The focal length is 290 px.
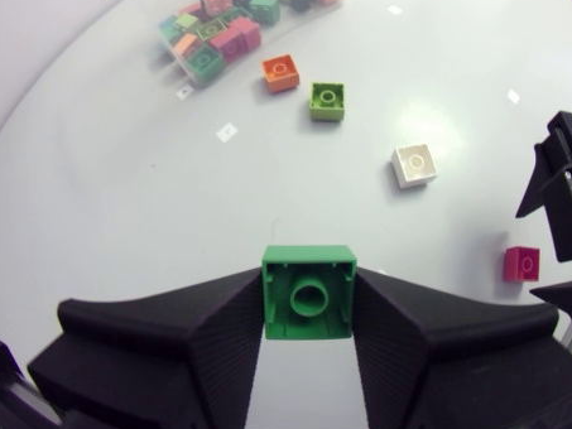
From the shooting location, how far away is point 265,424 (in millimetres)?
203

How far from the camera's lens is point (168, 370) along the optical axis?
4.1 cm

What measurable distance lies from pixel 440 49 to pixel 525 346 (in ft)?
1.16

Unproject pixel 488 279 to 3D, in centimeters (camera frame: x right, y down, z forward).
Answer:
(18.1, 6.3, 20.8)

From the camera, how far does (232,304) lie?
67mm

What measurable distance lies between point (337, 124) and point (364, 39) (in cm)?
12.9

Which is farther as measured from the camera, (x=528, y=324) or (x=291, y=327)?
(x=291, y=327)

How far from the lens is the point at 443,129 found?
245 millimetres

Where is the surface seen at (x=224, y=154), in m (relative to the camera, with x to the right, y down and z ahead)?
(-0.059, -0.056, 0.264)

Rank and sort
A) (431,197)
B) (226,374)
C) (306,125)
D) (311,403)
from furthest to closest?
(306,125) → (431,197) → (311,403) → (226,374)

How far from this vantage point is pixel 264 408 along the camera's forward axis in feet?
0.68

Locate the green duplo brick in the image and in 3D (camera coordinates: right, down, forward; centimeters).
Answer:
(309, 292), at (0.9, 2.9, 10.3)

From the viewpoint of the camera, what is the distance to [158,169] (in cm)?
26.9

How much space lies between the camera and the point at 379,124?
0.25 metres

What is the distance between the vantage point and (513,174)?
0.740 ft

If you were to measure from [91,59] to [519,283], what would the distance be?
65.0 cm

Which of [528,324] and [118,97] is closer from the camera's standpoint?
[528,324]

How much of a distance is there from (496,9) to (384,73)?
309 mm
